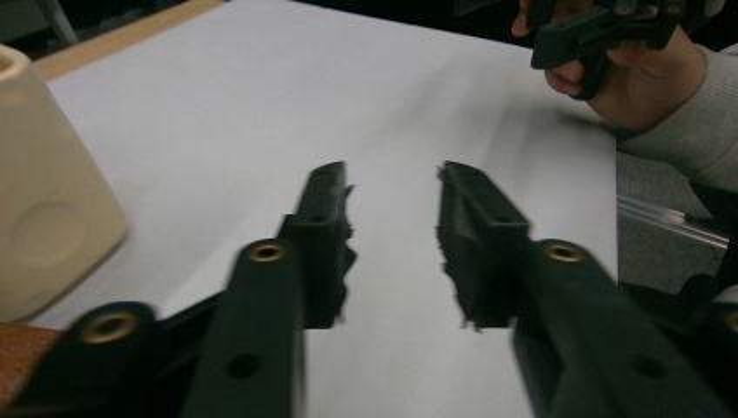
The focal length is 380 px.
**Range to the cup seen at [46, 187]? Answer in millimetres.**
~172 mm

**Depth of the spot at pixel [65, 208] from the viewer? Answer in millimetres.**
~184 mm

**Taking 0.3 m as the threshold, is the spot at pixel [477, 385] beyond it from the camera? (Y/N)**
N

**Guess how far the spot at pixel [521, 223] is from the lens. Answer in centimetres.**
~8 cm

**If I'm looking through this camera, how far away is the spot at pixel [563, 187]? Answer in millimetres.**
~285 mm

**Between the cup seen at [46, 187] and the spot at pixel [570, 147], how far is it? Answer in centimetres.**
~36 cm

